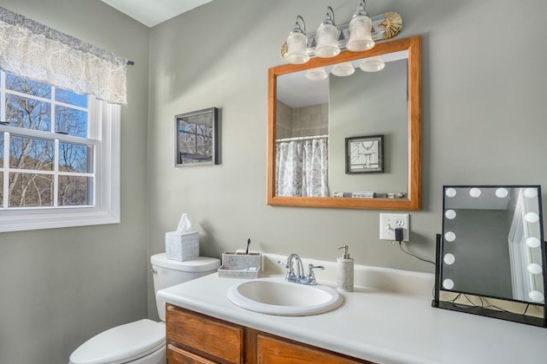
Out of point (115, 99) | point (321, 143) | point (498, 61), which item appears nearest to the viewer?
point (498, 61)

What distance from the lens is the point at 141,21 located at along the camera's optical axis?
212 centimetres

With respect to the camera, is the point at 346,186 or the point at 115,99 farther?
the point at 115,99

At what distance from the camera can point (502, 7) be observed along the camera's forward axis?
44.9 inches

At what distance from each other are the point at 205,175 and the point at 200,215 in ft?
0.85

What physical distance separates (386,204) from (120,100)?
1676 millimetres

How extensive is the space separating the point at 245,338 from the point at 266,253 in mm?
620

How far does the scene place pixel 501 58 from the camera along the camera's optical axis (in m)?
1.14

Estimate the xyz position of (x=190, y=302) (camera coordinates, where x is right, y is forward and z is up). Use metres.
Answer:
(-0.32, 1.16, -0.47)

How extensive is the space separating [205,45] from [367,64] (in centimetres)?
108

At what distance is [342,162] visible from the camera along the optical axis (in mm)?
1426

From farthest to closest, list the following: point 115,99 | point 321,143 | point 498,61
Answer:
1. point 115,99
2. point 321,143
3. point 498,61

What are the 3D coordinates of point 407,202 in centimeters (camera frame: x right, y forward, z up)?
(57, 128, -9)

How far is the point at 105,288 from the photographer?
1.90 m

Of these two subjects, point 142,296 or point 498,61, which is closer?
point 498,61

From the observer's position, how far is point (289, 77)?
5.21ft

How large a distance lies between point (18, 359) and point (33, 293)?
1.07ft

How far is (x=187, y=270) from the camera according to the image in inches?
65.8

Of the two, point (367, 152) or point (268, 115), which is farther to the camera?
point (268, 115)

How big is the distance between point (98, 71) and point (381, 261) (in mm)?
1881

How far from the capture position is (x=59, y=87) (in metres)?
1.62

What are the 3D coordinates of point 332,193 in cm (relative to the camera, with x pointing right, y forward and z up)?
(29, 146, -6)

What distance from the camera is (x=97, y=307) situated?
1863mm
